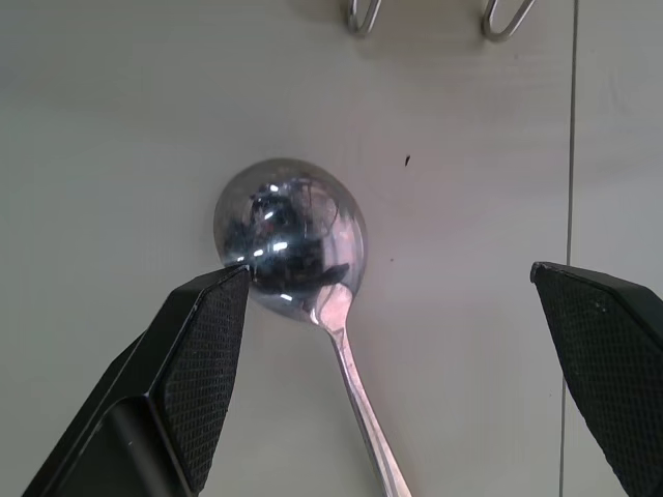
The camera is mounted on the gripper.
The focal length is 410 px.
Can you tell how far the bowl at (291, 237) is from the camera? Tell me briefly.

About 4.5 in from the camera.

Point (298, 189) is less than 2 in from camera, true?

nope

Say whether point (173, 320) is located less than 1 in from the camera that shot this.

nope

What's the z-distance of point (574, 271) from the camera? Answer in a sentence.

Point (574, 271) sits about 3.5 in away.

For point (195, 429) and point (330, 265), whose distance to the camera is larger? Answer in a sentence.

Point (330, 265) is deeper.

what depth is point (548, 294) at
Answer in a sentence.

It's roughly 3.7 in from the lens.

